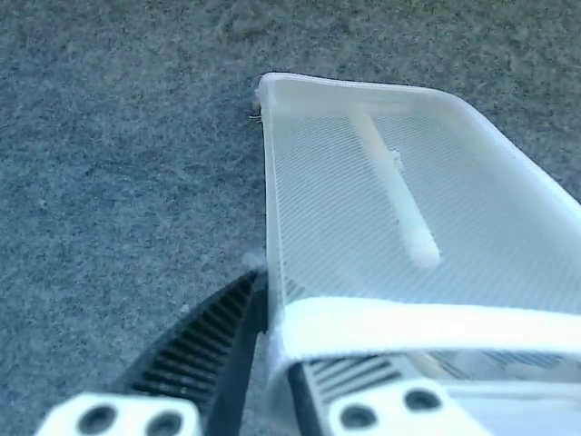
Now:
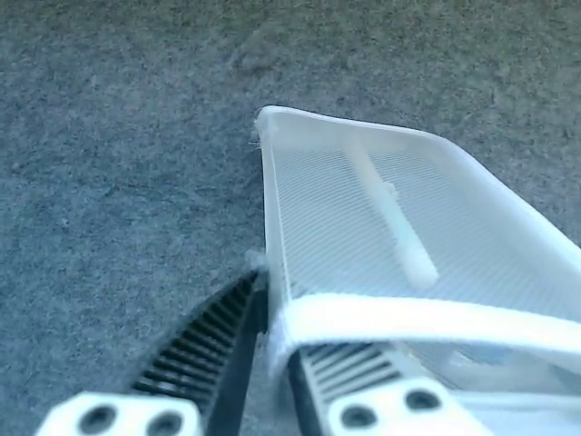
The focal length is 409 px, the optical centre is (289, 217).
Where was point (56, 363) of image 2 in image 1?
[37, 355]
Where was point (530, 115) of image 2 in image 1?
[550, 84]
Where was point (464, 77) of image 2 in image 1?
[478, 42]
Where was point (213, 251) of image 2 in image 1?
[204, 234]
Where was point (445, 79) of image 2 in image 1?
[457, 44]
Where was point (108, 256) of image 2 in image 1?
[90, 240]
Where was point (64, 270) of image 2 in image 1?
[42, 255]
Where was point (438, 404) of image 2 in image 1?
on the gripper
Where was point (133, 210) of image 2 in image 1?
[117, 190]
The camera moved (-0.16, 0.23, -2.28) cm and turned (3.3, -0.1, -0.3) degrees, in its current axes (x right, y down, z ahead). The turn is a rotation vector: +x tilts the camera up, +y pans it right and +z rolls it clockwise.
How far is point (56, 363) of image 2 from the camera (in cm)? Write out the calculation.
Match in image 1: (37, 355)
Lens distortion: small
With the camera's turn undone = (37, 355) rotated by (-3.3, 0.1, 0.3) degrees = (32, 380)
Parallax in x = 32 − 56 = -24 px
Pixels from centre = 32 − 289 = -257 px
Depth = (focal length × move right − pixels from centre × move ahead) ÷ parallax = (409 × (-0.16) − (-257) × (-2.28)) ÷ (-24) = (-65.44 − 585.96) ÷ (-24) = -651.4 ÷ (-24) = 27.1 cm
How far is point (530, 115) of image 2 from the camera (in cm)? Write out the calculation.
Match in image 1: (550, 84)
Lens distortion: small
With the camera's turn undone = (550, 84) rotated by (-3.3, 0.1, 0.3) degrees = (547, 111)
Parallax in x = 547 − 530 = 17 px
Pixels from centre = 547 − 289 = 258 px
Depth = (focal length × move right − pixels from centre × move ahead) ÷ parallax = (409 × (-0.16) − 258 × (-2.28)) ÷ 17 = (-65.44 − (-588.24)) ÷ 17 = 522.8 ÷ 17 = 30.8 cm
